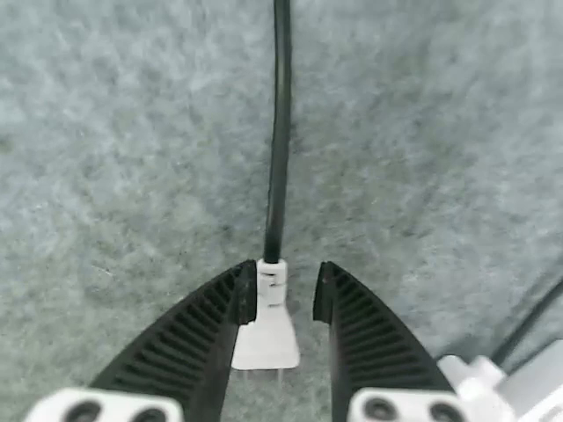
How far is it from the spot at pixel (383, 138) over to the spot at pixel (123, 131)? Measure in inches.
3.5 in
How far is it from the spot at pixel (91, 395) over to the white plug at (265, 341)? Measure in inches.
3.0 in
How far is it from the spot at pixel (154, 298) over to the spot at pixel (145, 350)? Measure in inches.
2.1 in
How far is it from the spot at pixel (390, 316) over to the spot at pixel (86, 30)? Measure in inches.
4.8 in
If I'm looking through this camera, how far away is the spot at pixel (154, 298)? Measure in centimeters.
14.0 cm
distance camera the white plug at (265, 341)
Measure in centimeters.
14.2 cm
